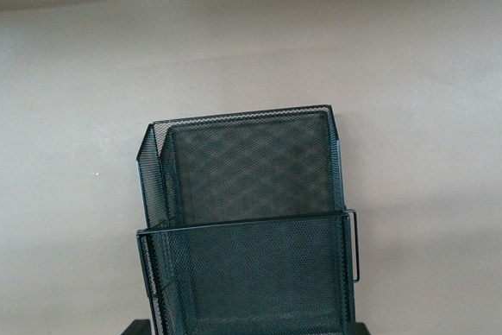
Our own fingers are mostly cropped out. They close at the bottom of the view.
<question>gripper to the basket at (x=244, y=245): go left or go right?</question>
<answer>left</answer>
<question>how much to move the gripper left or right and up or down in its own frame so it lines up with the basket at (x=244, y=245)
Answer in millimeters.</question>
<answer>35 millimeters to the left, 44 millimeters down</answer>
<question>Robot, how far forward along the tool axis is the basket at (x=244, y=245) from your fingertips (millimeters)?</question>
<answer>375 millimeters</answer>
